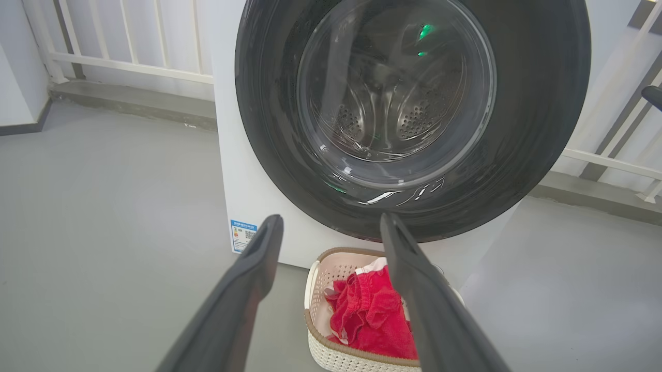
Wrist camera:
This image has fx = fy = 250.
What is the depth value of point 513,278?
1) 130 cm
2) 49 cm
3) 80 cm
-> 3
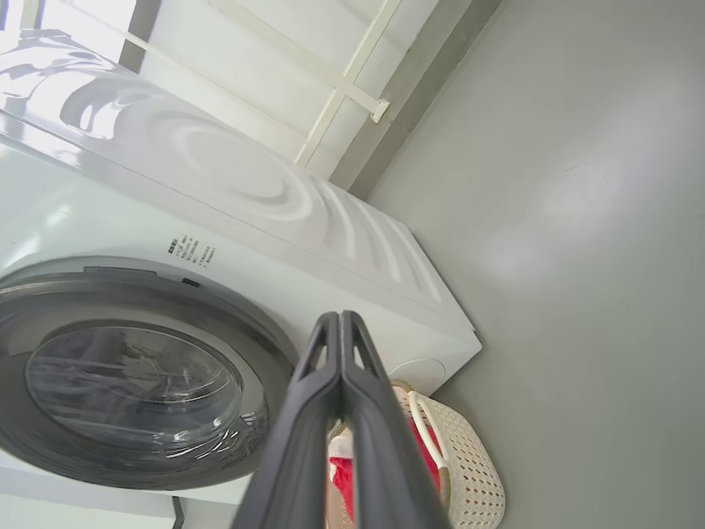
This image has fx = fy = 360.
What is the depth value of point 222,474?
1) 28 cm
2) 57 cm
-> 2
